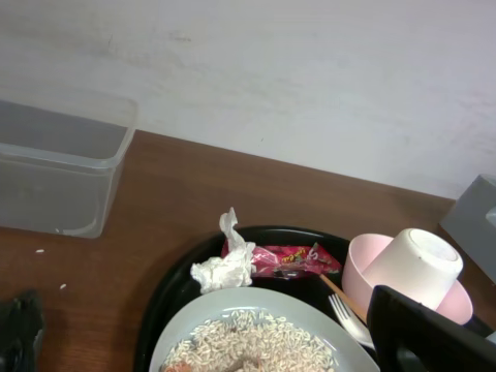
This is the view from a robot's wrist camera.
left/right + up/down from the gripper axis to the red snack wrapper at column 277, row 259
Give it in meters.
right: 0.074 meters, down: 0.157 meters
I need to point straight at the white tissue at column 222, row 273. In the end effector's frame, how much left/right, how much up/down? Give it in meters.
right: 0.014 meters, down: 0.148 meters
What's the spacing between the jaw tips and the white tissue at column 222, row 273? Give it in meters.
0.238 meters
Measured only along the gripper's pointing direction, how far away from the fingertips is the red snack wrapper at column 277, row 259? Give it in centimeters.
21.8 centimeters
